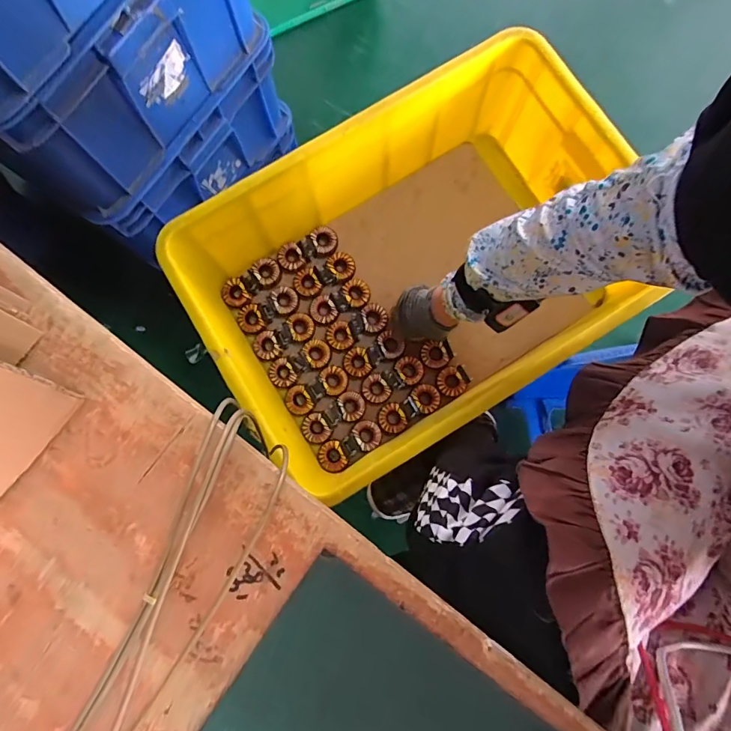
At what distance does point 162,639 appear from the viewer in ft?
0.77

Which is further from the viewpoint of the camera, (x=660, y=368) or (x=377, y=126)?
(x=377, y=126)

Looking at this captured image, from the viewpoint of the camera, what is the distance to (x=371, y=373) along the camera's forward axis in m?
0.68

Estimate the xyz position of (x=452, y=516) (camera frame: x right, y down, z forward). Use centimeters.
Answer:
(6.9, 12.0, 33.6)

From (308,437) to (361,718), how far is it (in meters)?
0.46

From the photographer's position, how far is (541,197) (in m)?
0.72

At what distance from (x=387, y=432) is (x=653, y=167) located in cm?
48.5

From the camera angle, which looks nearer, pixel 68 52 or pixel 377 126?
pixel 68 52

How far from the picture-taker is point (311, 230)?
715 mm

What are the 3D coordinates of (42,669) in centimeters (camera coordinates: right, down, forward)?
(-17.7, 16.7, 23.1)

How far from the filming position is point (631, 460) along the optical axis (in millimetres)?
308

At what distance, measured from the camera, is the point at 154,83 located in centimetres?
54.9

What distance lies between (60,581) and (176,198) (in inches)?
25.65

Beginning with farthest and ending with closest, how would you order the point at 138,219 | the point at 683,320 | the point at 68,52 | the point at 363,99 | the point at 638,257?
the point at 363,99 > the point at 138,219 > the point at 68,52 > the point at 683,320 > the point at 638,257

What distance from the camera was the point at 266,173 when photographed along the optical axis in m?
0.55

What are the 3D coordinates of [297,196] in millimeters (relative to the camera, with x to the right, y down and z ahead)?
(-99, -248, 620)

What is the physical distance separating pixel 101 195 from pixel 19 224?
41.7 centimetres

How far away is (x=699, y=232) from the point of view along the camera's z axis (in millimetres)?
238

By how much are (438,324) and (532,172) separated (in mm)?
359

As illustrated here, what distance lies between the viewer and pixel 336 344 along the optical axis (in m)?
0.69

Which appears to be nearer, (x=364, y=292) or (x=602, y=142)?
(x=602, y=142)

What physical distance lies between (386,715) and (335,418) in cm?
45.9

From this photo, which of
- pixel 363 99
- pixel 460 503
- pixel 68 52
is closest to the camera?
pixel 460 503
